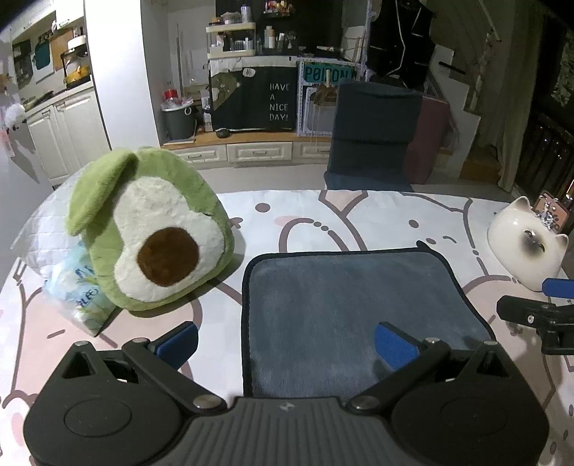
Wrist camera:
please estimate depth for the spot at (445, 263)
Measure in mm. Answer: around 349 millimeters
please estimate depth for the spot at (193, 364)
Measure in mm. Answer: around 263 millimeters
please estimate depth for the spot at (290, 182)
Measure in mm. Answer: around 1837 millimeters
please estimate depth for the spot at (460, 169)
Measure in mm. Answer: around 2040 millimeters
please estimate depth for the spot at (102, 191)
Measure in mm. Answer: around 212 millimeters
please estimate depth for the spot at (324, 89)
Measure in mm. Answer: around 1536 millimeters
